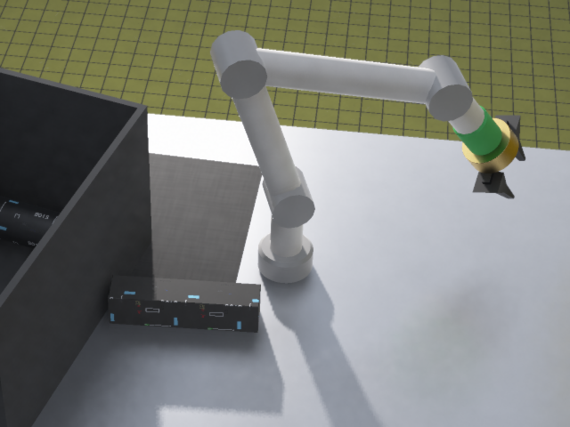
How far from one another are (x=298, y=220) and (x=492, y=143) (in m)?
0.250

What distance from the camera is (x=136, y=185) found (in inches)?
69.48

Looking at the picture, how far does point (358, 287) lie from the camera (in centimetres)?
182.5

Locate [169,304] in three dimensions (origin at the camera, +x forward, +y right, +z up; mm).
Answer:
(1735, -138, -109)

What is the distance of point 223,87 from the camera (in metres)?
1.601

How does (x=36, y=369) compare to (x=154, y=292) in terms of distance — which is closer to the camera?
(x=36, y=369)

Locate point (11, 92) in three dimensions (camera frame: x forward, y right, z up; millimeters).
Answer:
(1782, -336, 149)

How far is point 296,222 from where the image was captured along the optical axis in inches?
69.41

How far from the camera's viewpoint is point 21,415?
1.603 m

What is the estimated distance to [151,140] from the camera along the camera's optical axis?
2028mm

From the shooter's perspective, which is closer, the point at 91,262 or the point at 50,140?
the point at 91,262

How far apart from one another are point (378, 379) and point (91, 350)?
34.3cm

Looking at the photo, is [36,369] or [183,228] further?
[183,228]

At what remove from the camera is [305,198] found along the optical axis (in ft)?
5.709

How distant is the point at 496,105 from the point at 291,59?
2.035m

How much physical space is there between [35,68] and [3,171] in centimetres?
180.2

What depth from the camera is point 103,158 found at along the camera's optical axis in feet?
5.420
